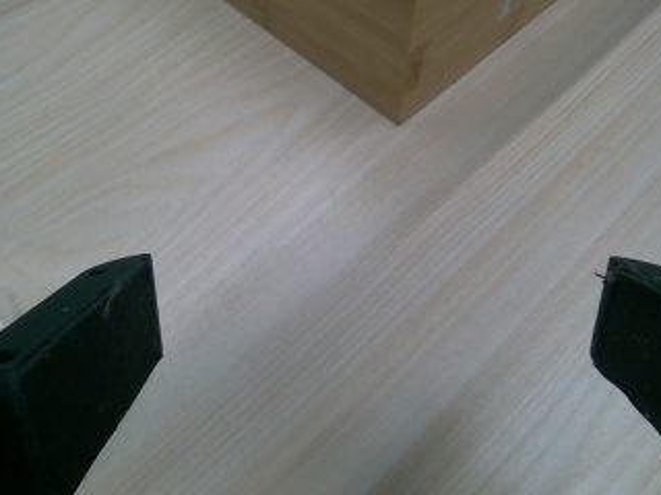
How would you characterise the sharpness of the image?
Somewhat soft and slightly blurry.
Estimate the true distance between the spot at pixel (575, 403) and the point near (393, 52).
Approx. 5.4 inches
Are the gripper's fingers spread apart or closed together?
Spread apart.
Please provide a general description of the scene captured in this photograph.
The photograph shows a pale surface with a visible wood grain, viewed from above. The corner of a tan wooden object enters the frame at the top, and two dark gripper fingers appear at the left and right edges.
